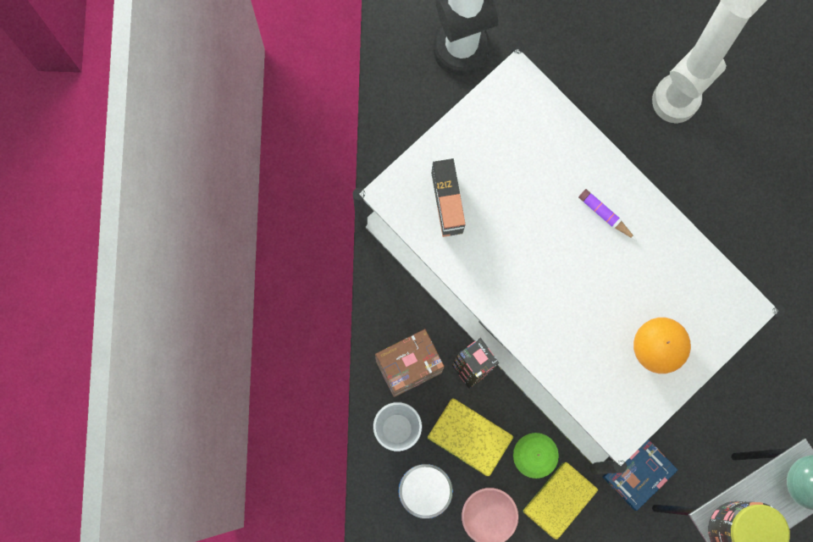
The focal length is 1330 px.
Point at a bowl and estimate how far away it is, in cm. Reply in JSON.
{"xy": [489, 516], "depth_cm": 193.5}
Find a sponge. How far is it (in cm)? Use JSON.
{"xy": [560, 500], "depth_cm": 190.9}
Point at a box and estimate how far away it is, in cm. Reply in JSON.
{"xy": [474, 362], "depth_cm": 178.2}
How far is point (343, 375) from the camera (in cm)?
288.9
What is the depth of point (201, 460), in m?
2.17
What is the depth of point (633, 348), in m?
1.74
